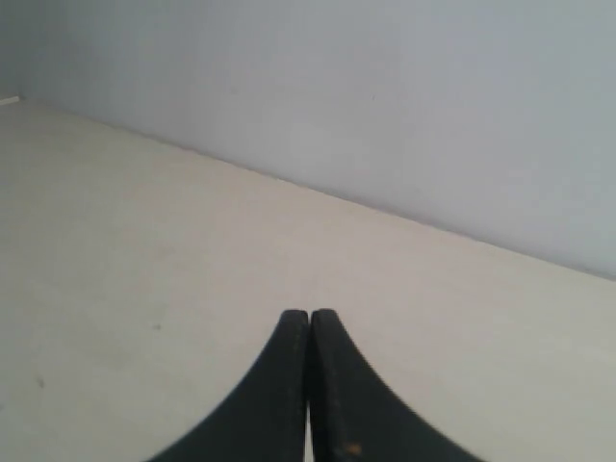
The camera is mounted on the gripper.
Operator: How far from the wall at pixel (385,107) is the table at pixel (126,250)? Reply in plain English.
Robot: Approximately 0.393m.
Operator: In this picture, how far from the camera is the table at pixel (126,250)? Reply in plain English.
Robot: Approximately 0.584m.
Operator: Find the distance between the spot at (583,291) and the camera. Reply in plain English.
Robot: Approximately 0.614m.
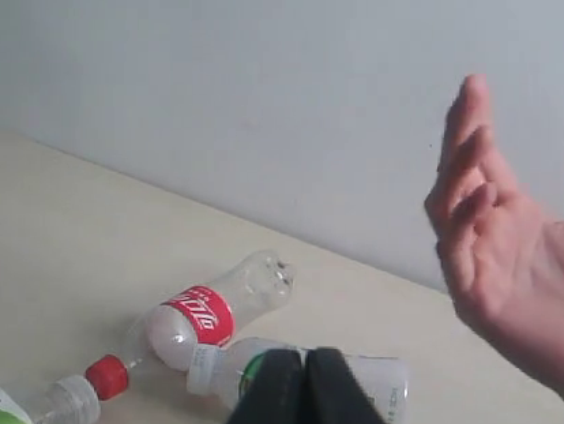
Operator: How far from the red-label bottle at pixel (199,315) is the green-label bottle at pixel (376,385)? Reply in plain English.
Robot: Approximately 0.163m.
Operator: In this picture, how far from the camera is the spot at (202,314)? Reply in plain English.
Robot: Approximately 0.575m.
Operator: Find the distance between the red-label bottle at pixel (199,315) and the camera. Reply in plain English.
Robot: Approximately 0.574m.
